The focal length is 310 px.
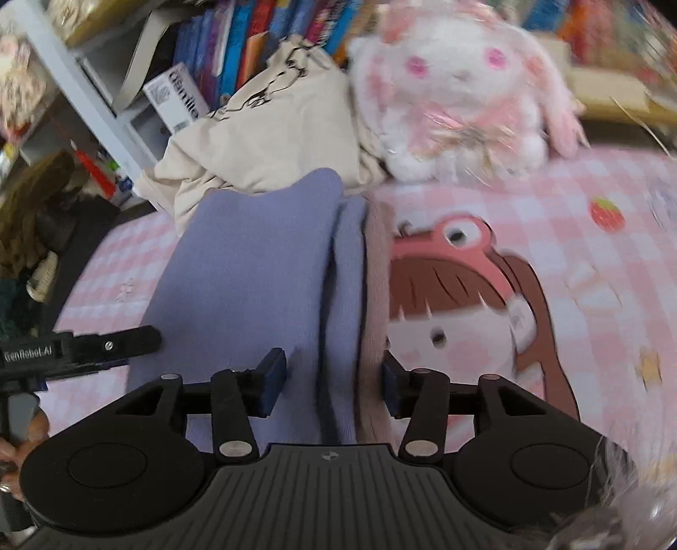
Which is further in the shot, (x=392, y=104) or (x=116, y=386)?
(x=116, y=386)

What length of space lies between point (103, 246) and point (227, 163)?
0.359 m

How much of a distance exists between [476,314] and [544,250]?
0.079 metres

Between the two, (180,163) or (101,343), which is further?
(180,163)

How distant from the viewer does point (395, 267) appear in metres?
0.234

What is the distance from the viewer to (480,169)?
23.9cm

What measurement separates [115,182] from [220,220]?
1.465ft

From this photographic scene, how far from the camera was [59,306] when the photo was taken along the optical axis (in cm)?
41.6

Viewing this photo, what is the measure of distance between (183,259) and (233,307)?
0.205ft

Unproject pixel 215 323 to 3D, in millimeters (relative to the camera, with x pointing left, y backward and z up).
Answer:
(61, -164, -23)

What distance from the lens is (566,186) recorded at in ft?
0.709

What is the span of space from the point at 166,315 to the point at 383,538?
0.582 ft

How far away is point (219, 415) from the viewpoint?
0.069 m

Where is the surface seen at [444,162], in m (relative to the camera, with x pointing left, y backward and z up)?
(-0.102, -0.246, 0.104)

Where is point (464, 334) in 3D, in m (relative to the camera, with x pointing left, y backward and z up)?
(-0.087, -0.185, -0.033)

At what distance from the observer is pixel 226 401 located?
0.075 m

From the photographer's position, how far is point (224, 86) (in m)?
0.354

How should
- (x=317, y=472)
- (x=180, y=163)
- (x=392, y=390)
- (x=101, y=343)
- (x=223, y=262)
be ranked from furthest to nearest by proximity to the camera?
(x=180, y=163)
(x=223, y=262)
(x=101, y=343)
(x=392, y=390)
(x=317, y=472)

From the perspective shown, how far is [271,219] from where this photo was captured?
19.2 cm

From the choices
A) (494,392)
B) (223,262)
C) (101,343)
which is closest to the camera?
(494,392)

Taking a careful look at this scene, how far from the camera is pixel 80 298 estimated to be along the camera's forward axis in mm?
413

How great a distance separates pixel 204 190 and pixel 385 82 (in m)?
0.238
